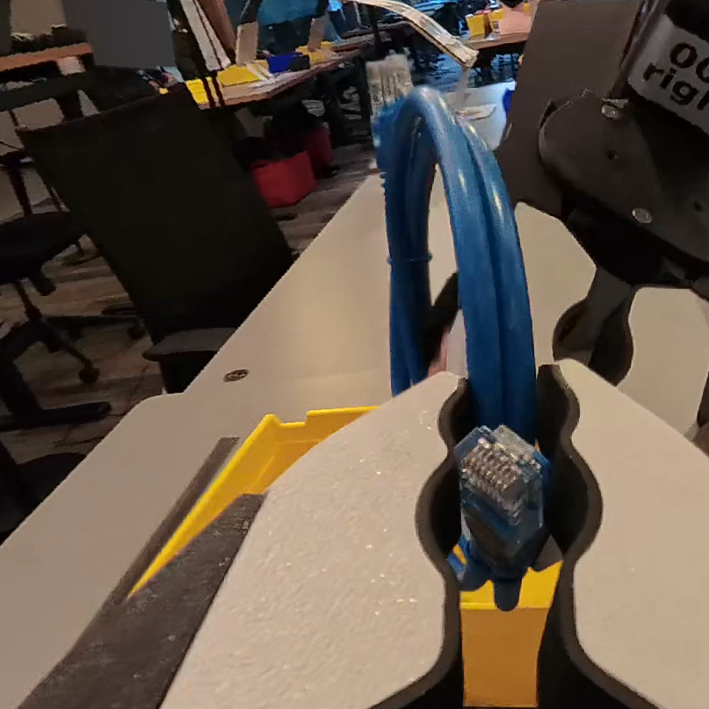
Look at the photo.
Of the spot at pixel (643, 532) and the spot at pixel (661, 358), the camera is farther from the spot at pixel (661, 358).
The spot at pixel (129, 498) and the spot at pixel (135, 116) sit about 109.8 cm from each other.
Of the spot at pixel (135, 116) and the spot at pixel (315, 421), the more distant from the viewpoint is the spot at pixel (135, 116).
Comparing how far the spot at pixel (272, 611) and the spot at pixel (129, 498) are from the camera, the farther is the spot at pixel (129, 498).
